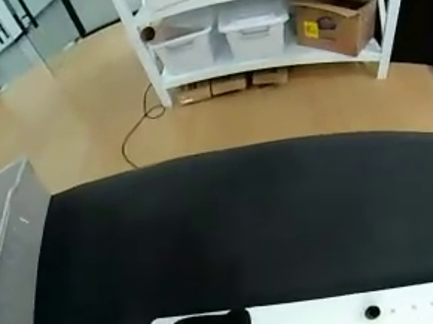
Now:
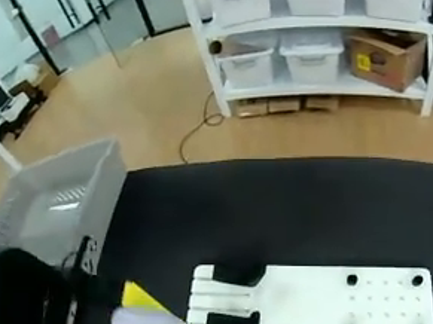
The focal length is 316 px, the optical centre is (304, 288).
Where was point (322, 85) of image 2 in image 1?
[268, 58]
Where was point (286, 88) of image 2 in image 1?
[229, 67]
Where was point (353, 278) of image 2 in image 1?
[373, 310]
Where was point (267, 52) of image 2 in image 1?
[204, 31]
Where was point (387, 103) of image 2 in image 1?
[340, 69]
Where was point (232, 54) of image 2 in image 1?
[167, 38]
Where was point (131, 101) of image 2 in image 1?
[67, 108]
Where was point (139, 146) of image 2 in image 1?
[79, 153]
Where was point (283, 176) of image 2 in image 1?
[249, 171]
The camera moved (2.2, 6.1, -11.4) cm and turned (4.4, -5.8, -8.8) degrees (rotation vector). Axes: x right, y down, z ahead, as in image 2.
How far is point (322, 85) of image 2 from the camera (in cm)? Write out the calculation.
In image 1: (268, 58)
Lens distortion: too large to triangulate
Depth by eye ~ 139.7 cm
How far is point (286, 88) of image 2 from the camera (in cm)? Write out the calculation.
In image 1: (229, 67)
Lens distortion: too large to triangulate
Depth by eye ~ 141.4 cm
